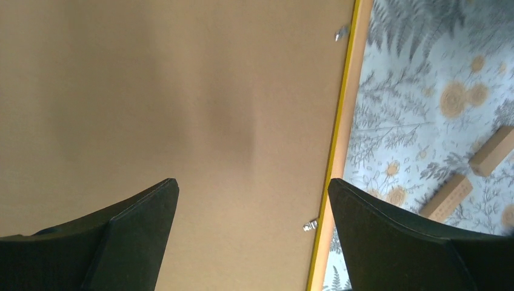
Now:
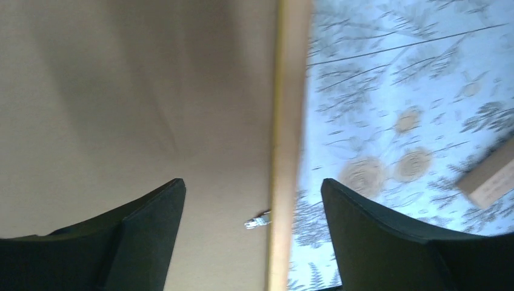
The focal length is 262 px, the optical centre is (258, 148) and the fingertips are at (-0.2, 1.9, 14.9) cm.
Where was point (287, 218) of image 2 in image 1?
[328, 224]
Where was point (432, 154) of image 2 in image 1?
[405, 191]
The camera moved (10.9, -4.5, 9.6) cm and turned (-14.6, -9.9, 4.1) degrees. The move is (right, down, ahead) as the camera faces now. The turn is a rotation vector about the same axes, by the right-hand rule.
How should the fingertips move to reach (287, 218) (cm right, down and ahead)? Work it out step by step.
Same point in image 1: (328, 224)
Lens distortion: small
With the camera's turn undone = (328, 224) rotated by (14.6, 9.9, -4.1) degrees = (379, 151)
Parallax in x = 379 - 287 = 92 px
Pixels from centre = 379 - 258 = 121 px
Depth = (focal length * move right - pixels from centre * move ahead) / parallax = (262 * 10.9 - 121 * 9.6) / 92 = (2855.8 - 1161.6) / 92 = 1694.2 / 92 = 18.4 cm
Right of the camera = (x - centre x) * depth / focal length = (287 - 258) * 18.4 / 262 = 2.0 cm
Down from the camera = (y - centre y) * depth / focal length = (218 - 148) * 18.4 / 262 = 4.9 cm
From the fingertips = (right, down, depth) - fingertips = (2.0, 4.9, 18.4) - (-0.2, 1.9, 14.9) = (2.2, 3.0, 3.5) cm
Between the fingers? no
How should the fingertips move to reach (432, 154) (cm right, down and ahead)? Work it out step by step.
Same point in image 1: (405, 191)
Lens distortion: small
With the camera's turn undone = (405, 191) rotated by (14.6, 9.9, -4.1) degrees = (471, 111)
Parallax in y = 111 - 154 = -43 px
Pixels from centre = 111 - 148 = -37 px
Depth = (focal length * move down - pixels from centre * move ahead) / parallax = (262 * (-4.5) - (-37) * 9.6) / (-43) = (-1179 - (-355.2)) / (-43) = -823.8 / (-43) = 19.2 cm
Right of the camera: about 13.0 cm
Down from the camera: about 0.5 cm
From the fingertips = (right, down, depth) - fingertips = (13.0, 0.5, 19.2) - (-0.2, 1.9, 14.9) = (13.2, -1.4, 4.3) cm
Between the fingers? no
